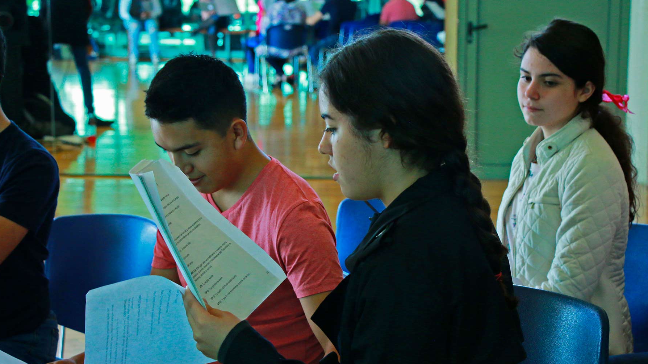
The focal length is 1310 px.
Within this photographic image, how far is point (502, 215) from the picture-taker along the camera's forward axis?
3.79 m

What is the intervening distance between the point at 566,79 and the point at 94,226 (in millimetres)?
1351

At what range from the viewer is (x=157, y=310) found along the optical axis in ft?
7.11

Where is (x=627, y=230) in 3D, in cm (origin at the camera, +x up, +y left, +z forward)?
(-12, -76, 328)

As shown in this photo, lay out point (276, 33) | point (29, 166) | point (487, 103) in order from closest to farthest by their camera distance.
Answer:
1. point (29, 166)
2. point (487, 103)
3. point (276, 33)

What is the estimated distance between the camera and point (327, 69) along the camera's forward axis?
187cm

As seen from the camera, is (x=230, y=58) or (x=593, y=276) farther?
(x=230, y=58)

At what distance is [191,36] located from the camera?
38.0 feet

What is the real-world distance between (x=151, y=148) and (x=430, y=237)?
9.97 meters

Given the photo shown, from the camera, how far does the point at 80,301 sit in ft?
11.7

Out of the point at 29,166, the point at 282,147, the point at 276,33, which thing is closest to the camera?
the point at 29,166

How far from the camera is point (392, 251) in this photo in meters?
1.60

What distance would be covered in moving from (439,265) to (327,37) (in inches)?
476

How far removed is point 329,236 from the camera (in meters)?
2.42

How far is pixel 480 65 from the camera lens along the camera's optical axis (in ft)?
30.1

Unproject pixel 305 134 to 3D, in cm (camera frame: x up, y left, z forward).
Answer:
(44, 17, 1231)

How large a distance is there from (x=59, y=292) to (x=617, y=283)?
1.49 metres

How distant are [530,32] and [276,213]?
1537 mm

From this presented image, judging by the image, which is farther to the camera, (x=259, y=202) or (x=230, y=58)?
(x=230, y=58)

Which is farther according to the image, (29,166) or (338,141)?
(29,166)

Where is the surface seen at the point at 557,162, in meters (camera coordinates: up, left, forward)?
(0.05, -0.61, 3.42)

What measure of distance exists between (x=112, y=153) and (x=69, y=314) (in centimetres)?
763

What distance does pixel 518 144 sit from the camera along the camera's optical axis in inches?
365
